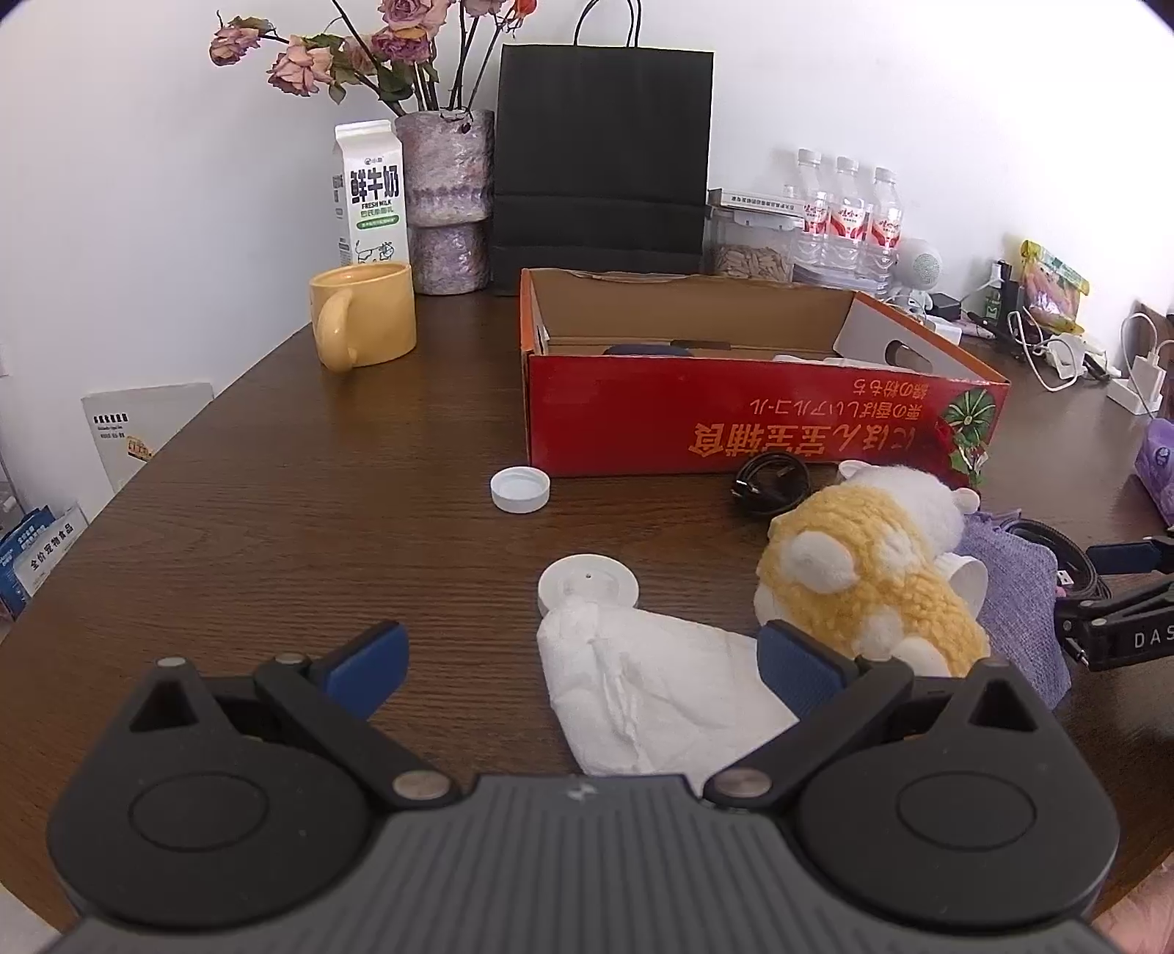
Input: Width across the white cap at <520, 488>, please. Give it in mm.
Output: 30 mm
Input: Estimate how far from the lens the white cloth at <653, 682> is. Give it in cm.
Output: 16.8 cm
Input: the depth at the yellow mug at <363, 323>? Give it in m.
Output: 0.414 m
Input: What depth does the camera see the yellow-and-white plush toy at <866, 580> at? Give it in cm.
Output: 15.3 cm
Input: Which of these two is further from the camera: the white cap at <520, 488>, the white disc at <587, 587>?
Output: The white cap
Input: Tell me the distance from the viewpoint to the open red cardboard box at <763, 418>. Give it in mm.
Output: 284 mm
